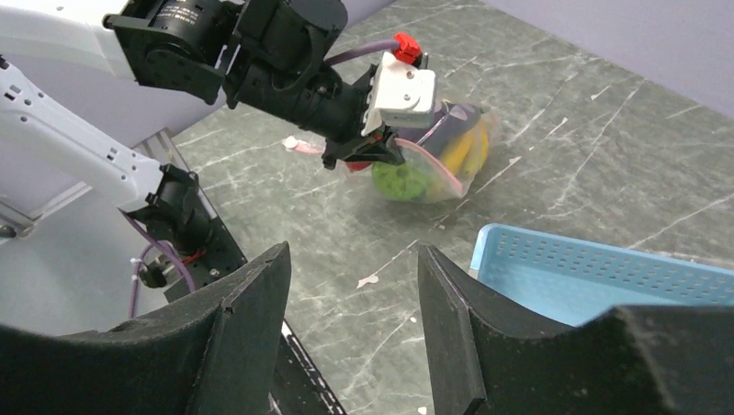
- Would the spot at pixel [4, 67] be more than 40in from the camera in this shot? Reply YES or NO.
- NO.
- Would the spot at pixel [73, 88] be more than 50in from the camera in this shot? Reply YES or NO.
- NO.
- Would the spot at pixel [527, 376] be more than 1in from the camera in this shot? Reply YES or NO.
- YES.
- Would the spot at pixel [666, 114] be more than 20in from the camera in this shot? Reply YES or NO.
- YES.
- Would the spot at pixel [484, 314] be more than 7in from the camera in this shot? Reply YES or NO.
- NO.
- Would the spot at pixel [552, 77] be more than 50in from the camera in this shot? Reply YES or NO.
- NO.
